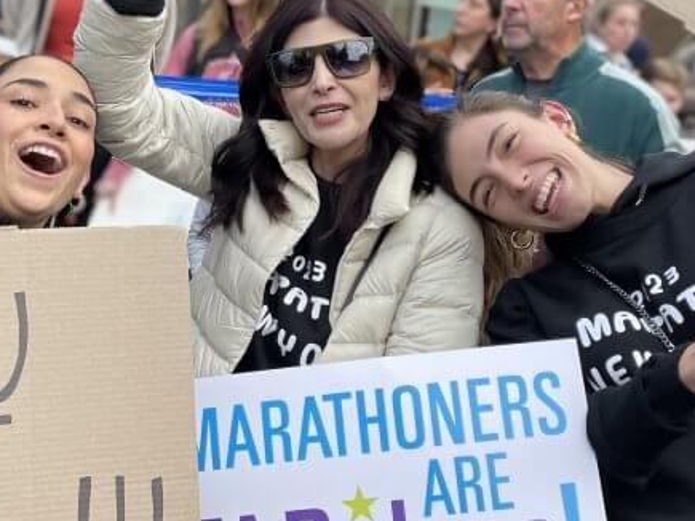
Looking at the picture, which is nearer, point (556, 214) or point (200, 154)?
point (556, 214)

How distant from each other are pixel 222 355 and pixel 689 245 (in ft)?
2.70

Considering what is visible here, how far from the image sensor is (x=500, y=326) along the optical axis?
2.18 meters

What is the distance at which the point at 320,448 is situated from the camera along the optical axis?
2.11 m

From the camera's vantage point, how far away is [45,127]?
202cm

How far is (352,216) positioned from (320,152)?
16 cm

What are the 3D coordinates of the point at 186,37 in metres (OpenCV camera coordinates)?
(-0.74, -1.02, 5.64)

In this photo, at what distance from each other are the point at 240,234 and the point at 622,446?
770 millimetres

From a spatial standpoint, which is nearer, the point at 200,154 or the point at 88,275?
the point at 88,275

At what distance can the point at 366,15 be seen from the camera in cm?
230

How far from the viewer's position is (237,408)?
213 centimetres

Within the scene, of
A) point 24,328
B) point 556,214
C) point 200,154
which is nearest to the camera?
point 24,328

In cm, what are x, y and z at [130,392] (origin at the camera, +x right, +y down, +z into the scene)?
(-30, 18, 175)

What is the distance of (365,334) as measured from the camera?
2.19m

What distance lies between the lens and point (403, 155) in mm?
2292

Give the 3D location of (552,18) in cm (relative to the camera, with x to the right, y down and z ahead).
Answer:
(61, -72, 371)

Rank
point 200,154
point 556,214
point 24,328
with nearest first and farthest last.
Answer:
1. point 24,328
2. point 556,214
3. point 200,154

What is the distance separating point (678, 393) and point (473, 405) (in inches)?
15.2

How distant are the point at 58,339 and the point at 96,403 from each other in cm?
10

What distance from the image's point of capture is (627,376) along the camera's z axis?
2091 millimetres

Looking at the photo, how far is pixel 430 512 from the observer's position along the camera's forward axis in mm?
2100

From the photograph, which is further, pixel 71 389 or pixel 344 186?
pixel 344 186

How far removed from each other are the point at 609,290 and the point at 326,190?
54cm
